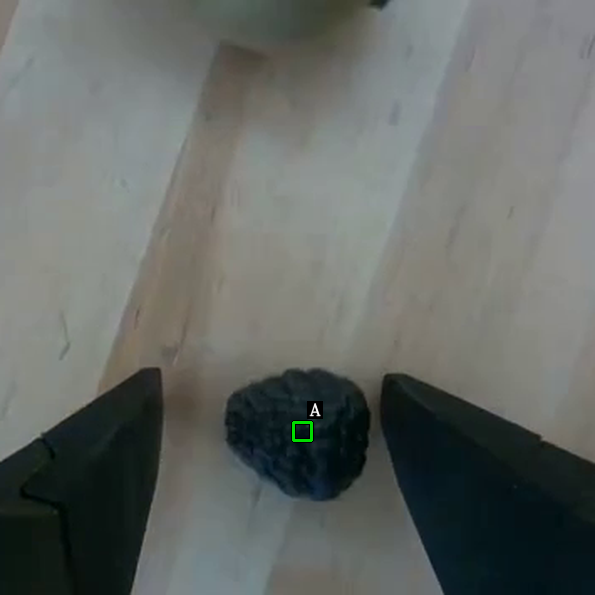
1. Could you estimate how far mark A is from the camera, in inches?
Along the camera's viewing axis, mark A is 3.6 inches out.
